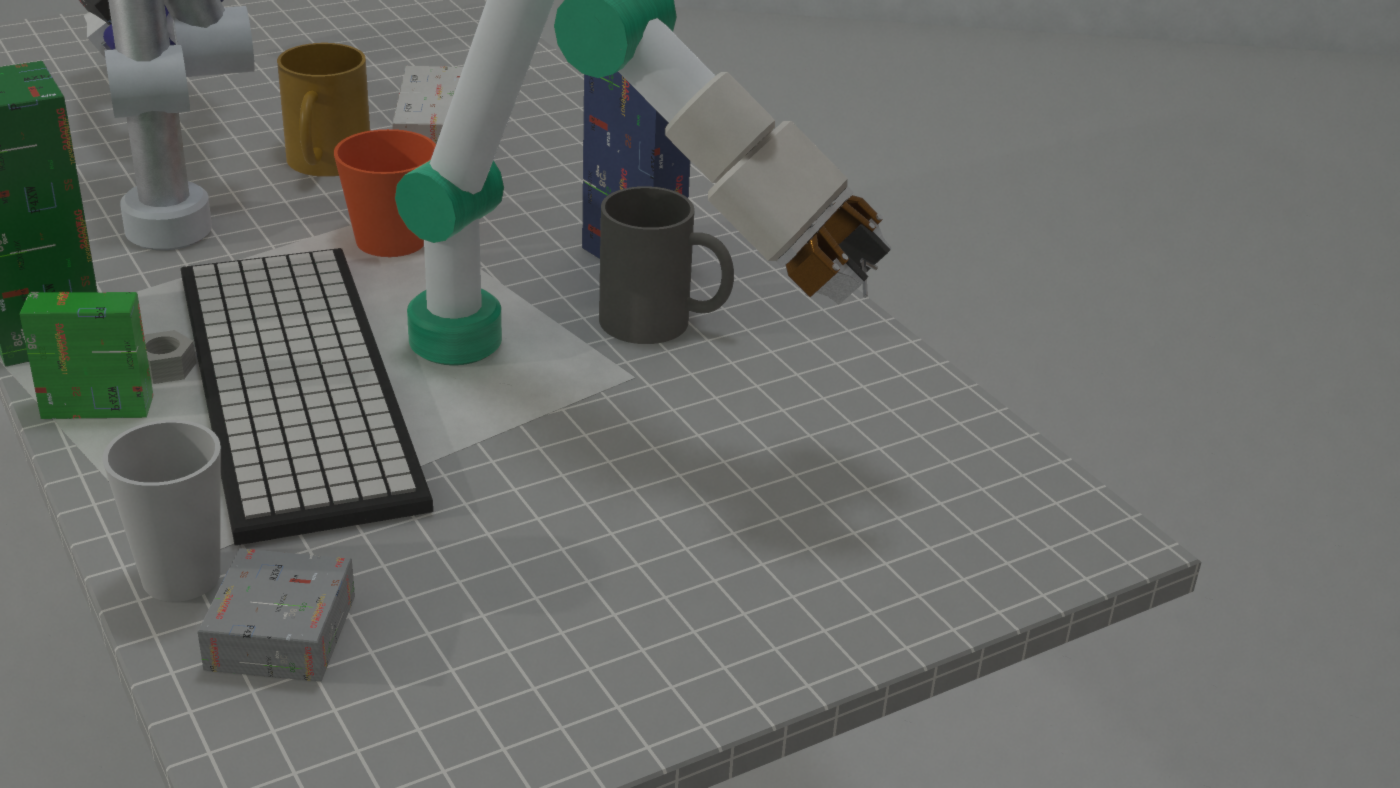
As for the mug near column 652, row 265 and the point at column 293, row 71, the farther away is the point at column 293, row 71.
Looking through the camera, the box near column 277, row 615 is about 1.0 metres away.
In camera coordinates, the point at column 1325, row 491 has a depth of 2.4 metres.
The estimated depth of the point at column 1051, row 46 from the camera is 3.8 metres.
The distance of the mug near column 652, row 265 from the box near column 277, row 615 is about 0.4 metres.
The depth of the point at column 190, row 509 is 1.0 metres.
Of the point at column 108, row 231 and the point at column 1295, row 162, the one nearer the lens is the point at column 108, row 231.
Seen from the camera, the point at column 47, row 289 lies at a depth of 1.2 metres.
